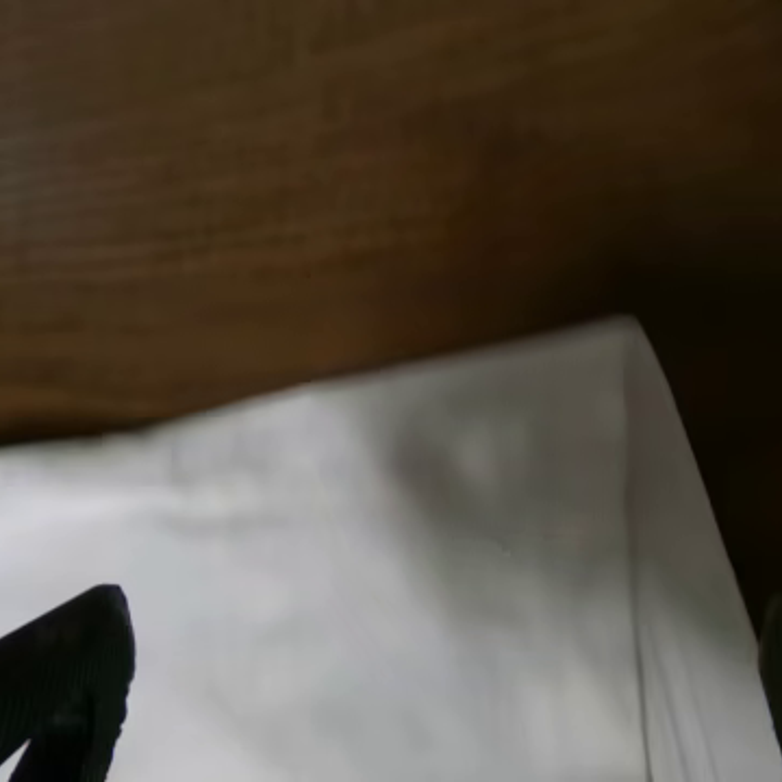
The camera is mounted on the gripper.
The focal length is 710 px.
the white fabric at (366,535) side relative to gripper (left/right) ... left
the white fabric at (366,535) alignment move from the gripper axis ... 1.7 cm to the left, then 2.2 cm down
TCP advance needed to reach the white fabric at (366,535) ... 5.4 cm
